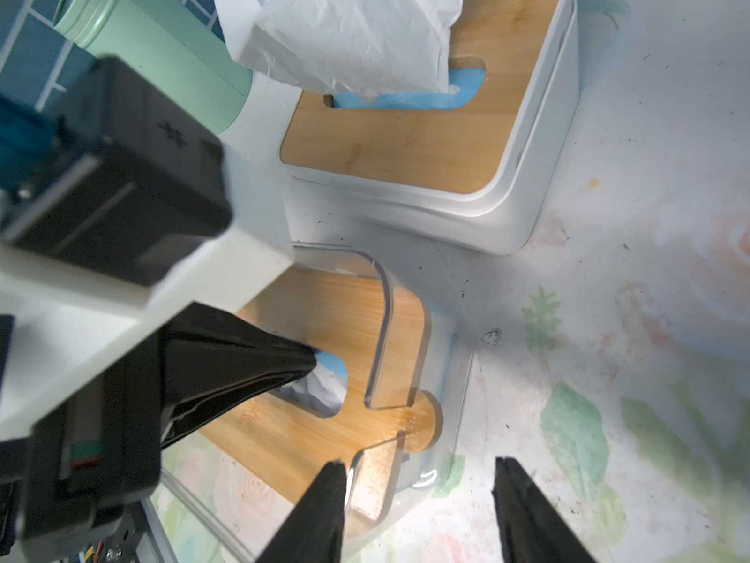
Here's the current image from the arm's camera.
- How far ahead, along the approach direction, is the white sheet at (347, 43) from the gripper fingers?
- 5.1 in
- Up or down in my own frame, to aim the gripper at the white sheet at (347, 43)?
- up
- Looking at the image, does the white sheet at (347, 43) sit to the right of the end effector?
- nope
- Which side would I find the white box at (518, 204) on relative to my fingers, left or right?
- right
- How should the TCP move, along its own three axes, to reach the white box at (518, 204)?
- right: 2.2 in, up: 2.0 in and forward: 4.2 in
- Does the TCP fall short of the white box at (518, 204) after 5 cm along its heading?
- yep
